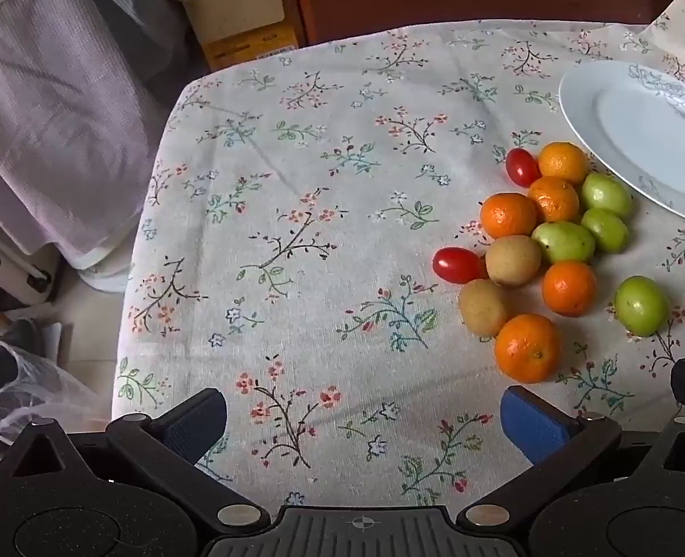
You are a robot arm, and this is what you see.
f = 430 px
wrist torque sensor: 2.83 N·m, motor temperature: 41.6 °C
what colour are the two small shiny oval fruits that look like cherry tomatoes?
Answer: they're red.
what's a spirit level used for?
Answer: it's used to check whether a surface is perfectly horizontal or vertical.
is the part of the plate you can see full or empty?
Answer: it looks empty
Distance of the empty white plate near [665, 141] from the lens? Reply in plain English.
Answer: Looks like 0.254 m.
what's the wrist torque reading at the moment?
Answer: the wrist torque reads 2.83 N·m.
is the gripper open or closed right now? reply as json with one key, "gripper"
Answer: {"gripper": "open"}
